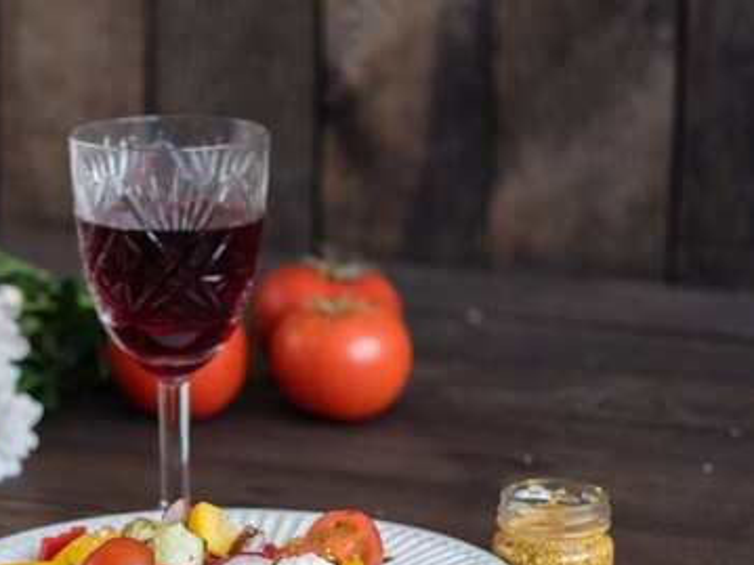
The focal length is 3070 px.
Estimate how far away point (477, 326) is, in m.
1.728
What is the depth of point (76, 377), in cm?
159.9
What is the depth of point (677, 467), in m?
1.459
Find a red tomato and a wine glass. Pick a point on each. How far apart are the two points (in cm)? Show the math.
Red tomato: pixel (313, 286), depth ≈ 163.6 cm
Wine glass: pixel (171, 246), depth ≈ 133.3 cm
Offset across the image ≈ 8.3 cm
Depth offset = 163.6 - 133.3 = 30.3 cm
Straight-line distance = √(offset across the image² + depth offset²) = √(8.3² + 30.3²) = 31.4 cm
